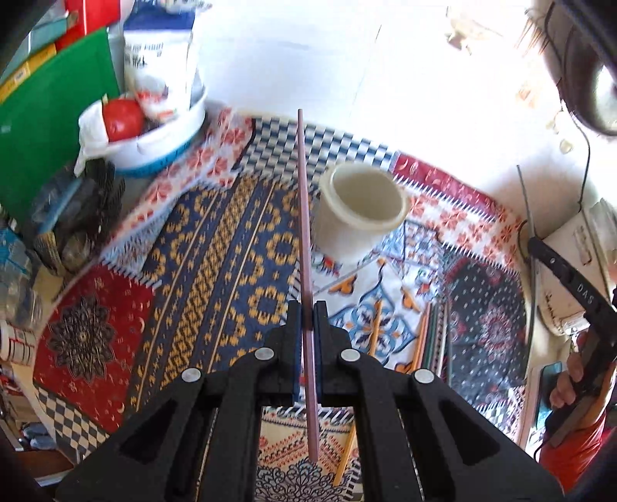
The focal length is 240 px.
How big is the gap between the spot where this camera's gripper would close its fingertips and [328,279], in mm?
150

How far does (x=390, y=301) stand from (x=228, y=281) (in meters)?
0.196

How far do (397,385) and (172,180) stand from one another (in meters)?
0.311

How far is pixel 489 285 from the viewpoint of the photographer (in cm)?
32.4

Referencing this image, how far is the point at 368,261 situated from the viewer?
300mm

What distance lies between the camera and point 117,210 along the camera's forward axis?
0.221m

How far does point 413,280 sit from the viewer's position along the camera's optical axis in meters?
0.300

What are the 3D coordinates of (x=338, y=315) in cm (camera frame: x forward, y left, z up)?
(26.0, -3.3, -7.5)

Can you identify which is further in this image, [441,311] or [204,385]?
[441,311]

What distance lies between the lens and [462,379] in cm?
24.4

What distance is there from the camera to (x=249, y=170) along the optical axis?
0.333 metres

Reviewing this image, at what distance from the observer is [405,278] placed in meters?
0.299

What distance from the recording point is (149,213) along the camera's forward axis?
22.1 centimetres

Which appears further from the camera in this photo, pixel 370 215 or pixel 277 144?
pixel 277 144

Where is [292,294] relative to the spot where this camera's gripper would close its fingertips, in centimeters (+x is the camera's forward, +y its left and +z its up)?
(13.3, 1.8, -1.7)

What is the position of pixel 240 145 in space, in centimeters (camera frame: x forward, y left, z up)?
(35.6, 11.4, 17.1)

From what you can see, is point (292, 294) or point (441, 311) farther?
point (441, 311)

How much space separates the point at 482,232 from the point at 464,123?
21.9 centimetres

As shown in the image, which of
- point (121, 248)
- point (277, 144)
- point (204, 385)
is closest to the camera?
point (204, 385)

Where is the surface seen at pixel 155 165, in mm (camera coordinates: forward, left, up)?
(262, 211, 114)

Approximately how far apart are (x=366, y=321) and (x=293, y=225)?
5.92 inches

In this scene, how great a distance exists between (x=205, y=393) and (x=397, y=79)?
37.2 cm

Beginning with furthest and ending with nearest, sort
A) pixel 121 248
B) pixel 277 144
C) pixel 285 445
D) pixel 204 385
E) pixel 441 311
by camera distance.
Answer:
pixel 277 144 → pixel 441 311 → pixel 121 248 → pixel 285 445 → pixel 204 385

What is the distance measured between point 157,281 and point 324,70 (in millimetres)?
351

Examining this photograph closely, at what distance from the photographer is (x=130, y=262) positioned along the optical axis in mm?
239

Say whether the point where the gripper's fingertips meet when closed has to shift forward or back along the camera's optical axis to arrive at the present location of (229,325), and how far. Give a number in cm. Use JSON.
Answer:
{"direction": "forward", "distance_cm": 10.3}

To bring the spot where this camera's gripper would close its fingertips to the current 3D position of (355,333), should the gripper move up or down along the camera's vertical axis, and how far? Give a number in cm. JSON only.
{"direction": "down", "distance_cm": 6.2}
